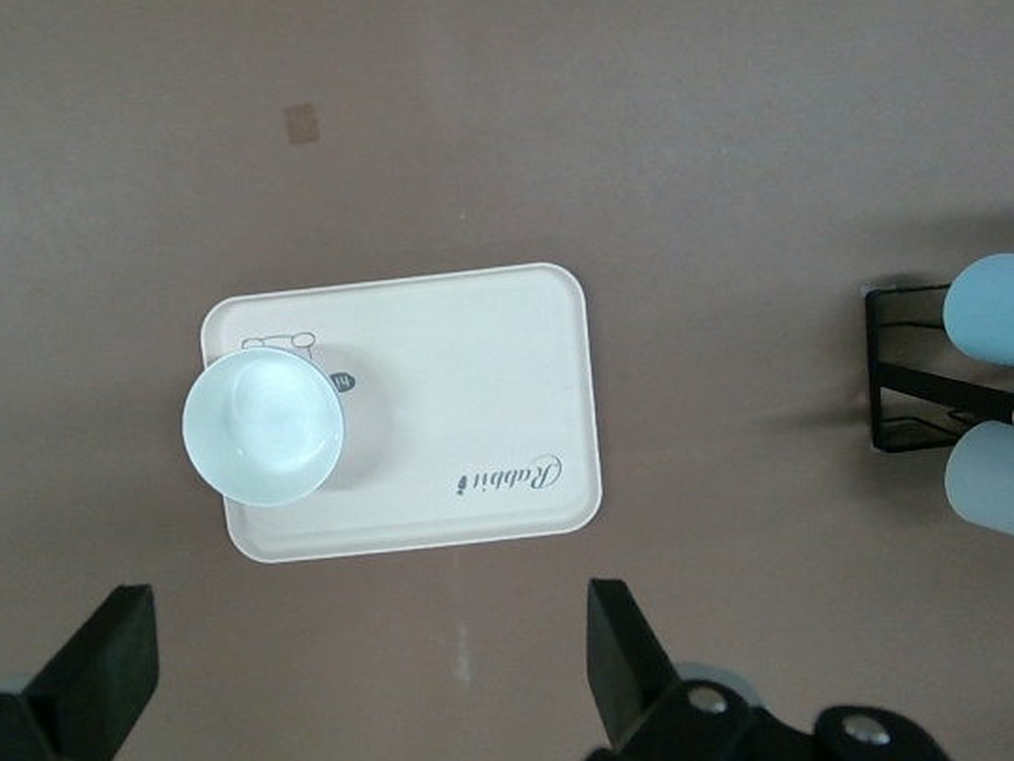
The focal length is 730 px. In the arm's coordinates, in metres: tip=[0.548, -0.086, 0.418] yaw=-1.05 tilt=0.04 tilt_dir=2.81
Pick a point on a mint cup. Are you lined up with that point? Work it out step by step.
Mint cup: pixel (261, 416)
Spot straight below the gripper: (424, 337)
Gap right in the picture ≈ -0.129 m
Gap up in the picture ≈ -0.058 m
Picture right, in the arm's axes = (cos(yaw), sin(yaw)) = (cos(-1.05), sin(-1.05)) = (0.498, -0.867)
Picture up, in the arm's axes = (-sin(yaw), cos(yaw)) = (0.867, 0.498)
Move = gap right * picture right + gap up * picture up = -0.129 * (0.498, -0.867) + (-0.058) * (0.867, 0.498) = (-0.115, 0.083) m
New position = tip + move = (0.548, -0.086) + (-0.115, 0.083) = (0.433, -0.003) m
Distance to move = sqrt((-0.115)^2 + 0.083^2) = 0.142 m
Lined up (within 0.02 m)? 0.142 >= 0.02, so no
